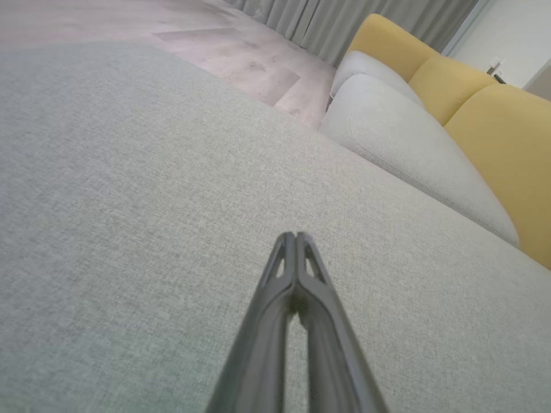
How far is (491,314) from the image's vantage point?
0.25 meters

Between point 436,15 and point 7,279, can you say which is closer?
point 7,279

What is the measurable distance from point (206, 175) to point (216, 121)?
3.77 inches

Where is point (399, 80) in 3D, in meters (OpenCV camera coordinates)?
(0.877, -0.896, 1.947)

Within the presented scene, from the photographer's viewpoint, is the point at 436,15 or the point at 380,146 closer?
the point at 380,146

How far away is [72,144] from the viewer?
0.654ft

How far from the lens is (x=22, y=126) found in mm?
195

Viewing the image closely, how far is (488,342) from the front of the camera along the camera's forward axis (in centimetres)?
22.0

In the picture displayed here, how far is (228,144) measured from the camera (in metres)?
0.27

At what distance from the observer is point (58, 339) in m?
0.12

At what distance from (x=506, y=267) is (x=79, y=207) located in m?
0.46

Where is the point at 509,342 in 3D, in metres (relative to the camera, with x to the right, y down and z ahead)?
(0.215, 0.125, 0.232)

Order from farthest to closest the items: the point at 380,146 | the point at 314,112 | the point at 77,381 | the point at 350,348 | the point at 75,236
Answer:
the point at 314,112
the point at 380,146
the point at 75,236
the point at 77,381
the point at 350,348

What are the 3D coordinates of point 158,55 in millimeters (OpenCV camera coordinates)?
(-158, -205, 394)

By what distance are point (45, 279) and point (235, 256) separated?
9.7 cm

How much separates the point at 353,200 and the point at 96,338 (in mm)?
243

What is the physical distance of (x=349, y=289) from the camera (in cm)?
20.2

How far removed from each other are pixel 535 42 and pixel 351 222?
2231 millimetres

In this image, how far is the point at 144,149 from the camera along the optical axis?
8.76 inches

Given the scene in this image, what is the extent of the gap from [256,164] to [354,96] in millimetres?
841

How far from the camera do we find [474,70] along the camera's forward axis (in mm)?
1559

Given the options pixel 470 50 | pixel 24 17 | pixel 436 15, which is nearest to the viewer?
pixel 24 17

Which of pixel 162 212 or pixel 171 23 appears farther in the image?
pixel 171 23
